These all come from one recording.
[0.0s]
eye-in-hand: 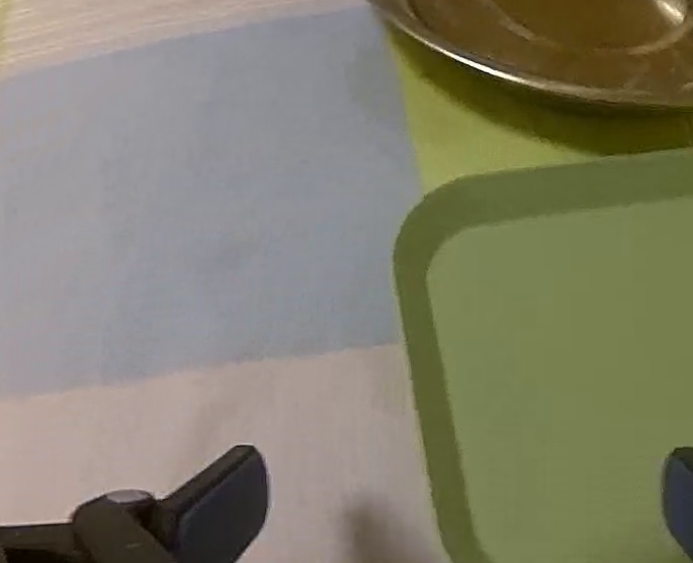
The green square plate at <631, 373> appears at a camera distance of 20.9 centimeters.
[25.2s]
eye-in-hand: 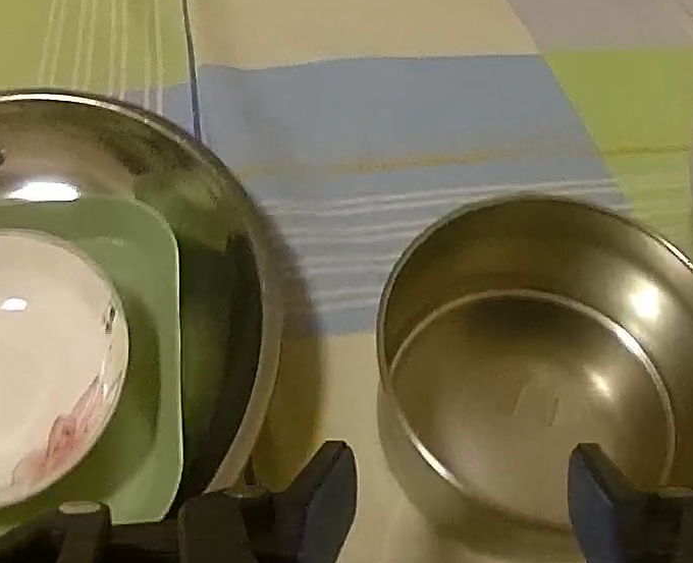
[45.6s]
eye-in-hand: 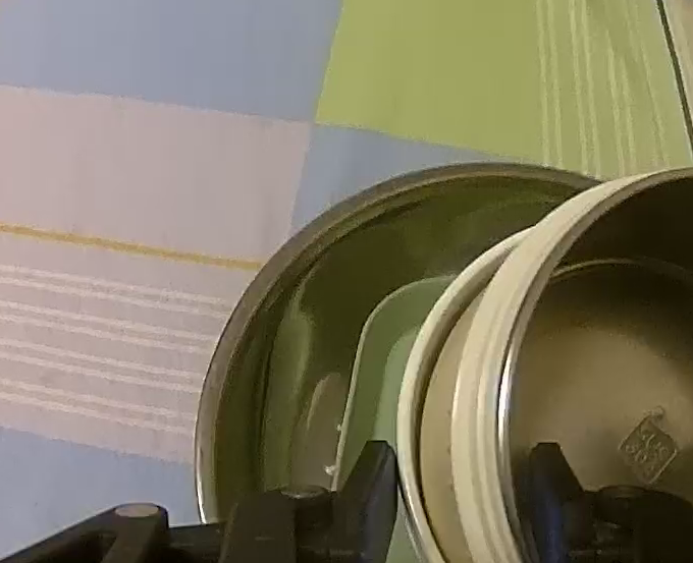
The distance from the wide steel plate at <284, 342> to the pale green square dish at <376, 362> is 3.4 centimeters.
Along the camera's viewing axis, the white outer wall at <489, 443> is 11.9 centimeters out.
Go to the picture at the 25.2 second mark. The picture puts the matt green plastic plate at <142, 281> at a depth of 26.5 centimeters.
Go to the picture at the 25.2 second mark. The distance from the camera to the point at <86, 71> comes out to 33.6 centimeters.
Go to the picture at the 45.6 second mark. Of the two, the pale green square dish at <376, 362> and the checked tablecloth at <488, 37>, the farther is the checked tablecloth.
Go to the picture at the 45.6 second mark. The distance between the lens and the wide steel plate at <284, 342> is 23.1 centimeters.
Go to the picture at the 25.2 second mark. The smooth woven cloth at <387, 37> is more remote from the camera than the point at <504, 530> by 15.8 centimeters.
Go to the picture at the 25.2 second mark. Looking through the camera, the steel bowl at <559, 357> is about 25.6 centimeters away.
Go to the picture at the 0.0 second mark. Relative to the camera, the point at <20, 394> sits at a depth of 23.0 centimeters.
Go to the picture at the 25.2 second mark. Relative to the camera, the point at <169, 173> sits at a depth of 26.9 centimeters.
